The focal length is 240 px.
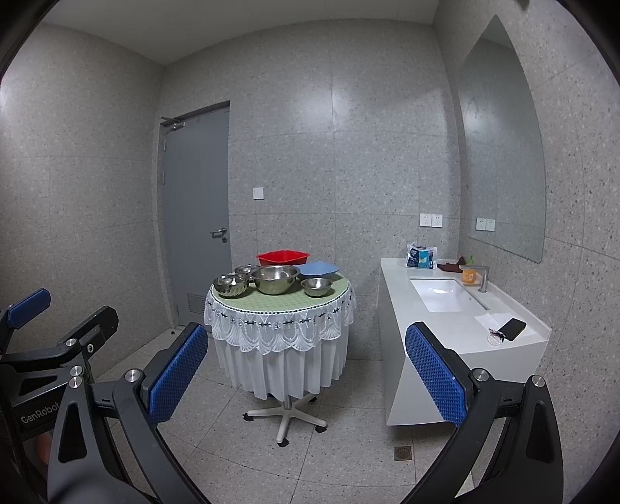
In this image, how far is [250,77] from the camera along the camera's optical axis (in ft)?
5.019

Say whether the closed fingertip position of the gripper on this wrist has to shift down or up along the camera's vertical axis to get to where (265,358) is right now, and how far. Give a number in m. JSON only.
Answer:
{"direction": "down", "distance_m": 0.309}

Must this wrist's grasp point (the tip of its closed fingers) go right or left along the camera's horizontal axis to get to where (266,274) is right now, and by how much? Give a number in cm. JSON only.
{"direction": "left", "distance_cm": 15.1}

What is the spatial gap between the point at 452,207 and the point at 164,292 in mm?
2697

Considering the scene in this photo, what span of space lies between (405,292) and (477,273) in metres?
0.533

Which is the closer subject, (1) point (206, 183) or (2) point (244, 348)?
(2) point (244, 348)

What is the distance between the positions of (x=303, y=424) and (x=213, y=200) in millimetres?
1793

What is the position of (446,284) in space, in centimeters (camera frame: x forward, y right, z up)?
(116.9, 81.5, -13.2)

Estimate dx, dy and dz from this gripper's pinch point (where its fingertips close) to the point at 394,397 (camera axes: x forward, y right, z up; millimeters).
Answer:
(542, 309, -423)

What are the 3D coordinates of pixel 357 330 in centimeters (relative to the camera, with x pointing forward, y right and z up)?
(177.8, 43.3, -54.5)

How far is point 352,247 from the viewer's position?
5.431 feet

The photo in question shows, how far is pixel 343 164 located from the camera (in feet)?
5.041

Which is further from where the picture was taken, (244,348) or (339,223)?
(339,223)

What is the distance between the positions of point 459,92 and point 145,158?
8.948 ft

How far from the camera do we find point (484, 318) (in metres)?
0.717

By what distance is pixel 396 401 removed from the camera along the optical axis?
2.151ft

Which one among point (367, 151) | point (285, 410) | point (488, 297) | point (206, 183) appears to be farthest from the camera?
point (206, 183)

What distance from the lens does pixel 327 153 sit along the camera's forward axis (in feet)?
5.067

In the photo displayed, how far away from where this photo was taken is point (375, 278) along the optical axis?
1.663 meters

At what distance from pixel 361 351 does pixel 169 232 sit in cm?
206.6

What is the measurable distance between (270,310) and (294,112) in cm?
147.1

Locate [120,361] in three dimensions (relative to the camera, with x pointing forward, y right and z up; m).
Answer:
(1.562, -1.648, -0.915)

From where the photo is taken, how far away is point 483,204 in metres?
1.076

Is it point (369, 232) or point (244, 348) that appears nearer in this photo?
point (244, 348)

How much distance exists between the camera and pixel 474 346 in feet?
1.900

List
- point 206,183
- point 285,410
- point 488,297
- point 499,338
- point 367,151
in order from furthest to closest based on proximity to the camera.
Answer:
1. point 206,183
2. point 367,151
3. point 285,410
4. point 488,297
5. point 499,338

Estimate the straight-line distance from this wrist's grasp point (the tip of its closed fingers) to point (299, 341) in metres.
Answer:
0.682
